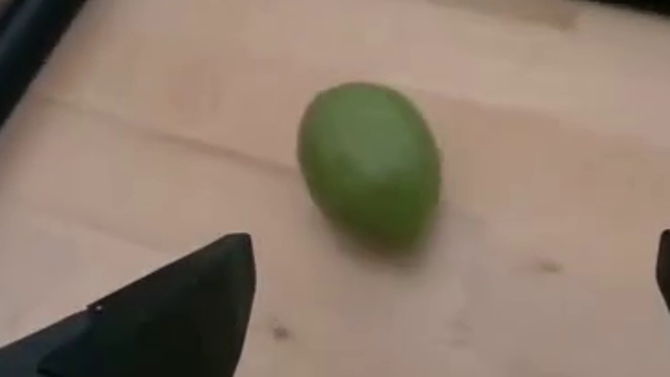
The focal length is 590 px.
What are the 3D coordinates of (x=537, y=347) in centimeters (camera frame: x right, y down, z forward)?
(6.8, 5.3, 19.2)

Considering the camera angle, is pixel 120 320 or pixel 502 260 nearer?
pixel 120 320

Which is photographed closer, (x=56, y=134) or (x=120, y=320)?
(x=120, y=320)

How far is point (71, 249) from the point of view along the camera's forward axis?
0.772 ft

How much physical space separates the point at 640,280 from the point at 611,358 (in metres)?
0.03

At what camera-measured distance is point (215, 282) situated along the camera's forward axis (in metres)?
0.09

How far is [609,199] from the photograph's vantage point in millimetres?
207

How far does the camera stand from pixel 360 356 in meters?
0.20

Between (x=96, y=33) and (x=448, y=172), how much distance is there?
175mm

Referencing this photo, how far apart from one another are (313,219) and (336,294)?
3.0 cm

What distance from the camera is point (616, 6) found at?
0.783ft

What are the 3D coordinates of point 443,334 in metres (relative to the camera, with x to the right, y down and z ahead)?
(0.037, 0.050, 0.199)

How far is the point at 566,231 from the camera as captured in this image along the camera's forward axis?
205 mm

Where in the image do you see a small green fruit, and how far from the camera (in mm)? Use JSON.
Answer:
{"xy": [371, 163], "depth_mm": 184}

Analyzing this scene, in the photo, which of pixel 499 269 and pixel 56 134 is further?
pixel 56 134

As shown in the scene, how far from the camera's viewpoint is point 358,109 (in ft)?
0.62

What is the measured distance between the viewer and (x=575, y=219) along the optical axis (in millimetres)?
206

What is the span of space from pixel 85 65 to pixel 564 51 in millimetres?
209
